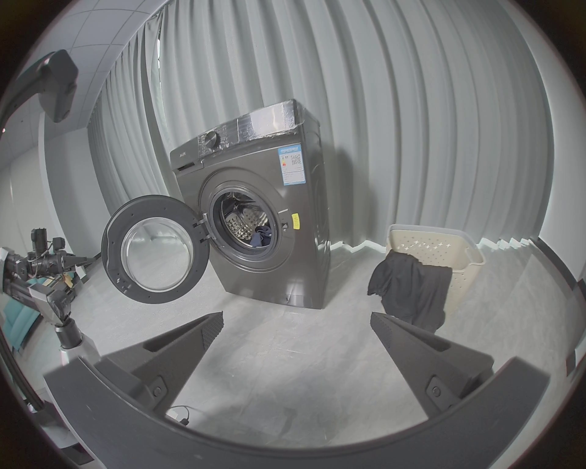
Question: Using depth, how far is point (338, 229) from point (340, 345)?
Answer: The distance is about 31.0 in.

Question: Depth reading at point (340, 345)?
Answer: It's roughly 22.1 in from the lens.

Question: Which is nearest the camera out of point (270, 375) and point (363, 256)?
Answer: Pretty sure it's point (270, 375).

Question: What's the distance to point (234, 263) from the camera position?
Answer: I'd say 29.3 in.

Question: camera to point (234, 122) distance pls
Answer: I'd say 16.5 in.

Question: Compute the norm of the vector from point (234, 122) to point (338, 232).
Answer: The distance is about 38.3 in.

